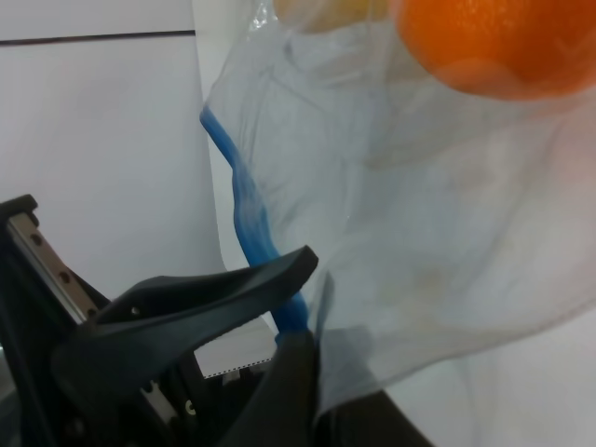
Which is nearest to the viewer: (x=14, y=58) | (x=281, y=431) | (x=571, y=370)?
(x=281, y=431)

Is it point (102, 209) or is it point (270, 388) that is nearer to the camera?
point (270, 388)

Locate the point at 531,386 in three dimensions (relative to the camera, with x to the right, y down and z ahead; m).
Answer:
(0.090, 0.061, 0.217)

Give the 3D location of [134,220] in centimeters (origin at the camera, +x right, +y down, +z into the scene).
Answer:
(-22.6, -1.0, 79.1)

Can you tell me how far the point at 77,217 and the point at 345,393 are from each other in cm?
73.8

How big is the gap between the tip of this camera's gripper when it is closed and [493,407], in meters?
0.149

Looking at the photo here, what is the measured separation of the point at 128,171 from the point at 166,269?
0.546 feet

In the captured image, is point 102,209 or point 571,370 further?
point 102,209

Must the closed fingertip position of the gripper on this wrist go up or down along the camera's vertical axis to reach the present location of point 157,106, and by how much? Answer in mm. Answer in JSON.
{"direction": "up", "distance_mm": 188}

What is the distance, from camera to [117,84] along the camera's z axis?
710mm

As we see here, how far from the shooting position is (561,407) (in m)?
0.207

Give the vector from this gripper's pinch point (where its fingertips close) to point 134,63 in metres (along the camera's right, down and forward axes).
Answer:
(-0.206, -0.235, 0.588)

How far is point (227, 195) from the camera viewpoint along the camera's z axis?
2.273 feet

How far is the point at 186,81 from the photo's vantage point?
28.92 inches

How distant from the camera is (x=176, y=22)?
2.314 feet

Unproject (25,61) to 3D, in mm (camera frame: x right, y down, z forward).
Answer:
(-319, -195, 670)

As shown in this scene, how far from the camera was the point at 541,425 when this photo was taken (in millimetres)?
216

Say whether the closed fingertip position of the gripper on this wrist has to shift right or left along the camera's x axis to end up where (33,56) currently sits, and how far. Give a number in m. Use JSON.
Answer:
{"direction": "left", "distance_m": 0.314}

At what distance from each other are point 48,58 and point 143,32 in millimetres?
116

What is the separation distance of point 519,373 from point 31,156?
662 mm

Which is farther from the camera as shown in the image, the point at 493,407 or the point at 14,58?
the point at 14,58

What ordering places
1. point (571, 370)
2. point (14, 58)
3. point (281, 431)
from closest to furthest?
point (281, 431)
point (571, 370)
point (14, 58)

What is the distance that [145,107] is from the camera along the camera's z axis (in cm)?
73.1

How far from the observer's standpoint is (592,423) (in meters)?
0.196

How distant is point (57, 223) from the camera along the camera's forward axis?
758 mm

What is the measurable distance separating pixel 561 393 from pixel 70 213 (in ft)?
2.247

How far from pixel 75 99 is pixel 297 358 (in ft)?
2.245
